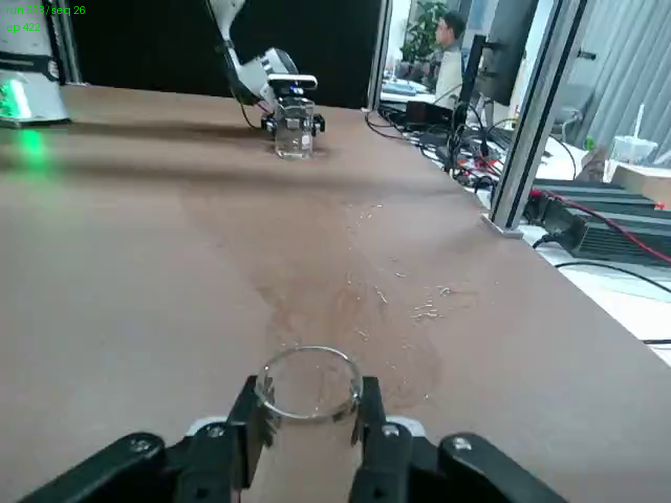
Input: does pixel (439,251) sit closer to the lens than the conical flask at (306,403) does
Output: No.
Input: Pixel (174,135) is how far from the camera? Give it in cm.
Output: 101.2 centimetres.
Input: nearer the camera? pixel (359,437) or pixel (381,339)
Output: Pixel (359,437).
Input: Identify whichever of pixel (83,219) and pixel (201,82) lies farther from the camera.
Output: Pixel (201,82).
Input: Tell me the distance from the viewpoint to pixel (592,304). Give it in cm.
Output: 51.0 centimetres.
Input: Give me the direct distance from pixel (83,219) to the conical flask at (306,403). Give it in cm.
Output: 53.9 centimetres.
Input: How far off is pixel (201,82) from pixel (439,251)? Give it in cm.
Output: 136.9 centimetres.
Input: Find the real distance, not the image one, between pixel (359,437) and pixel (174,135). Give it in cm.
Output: 103.5 centimetres.
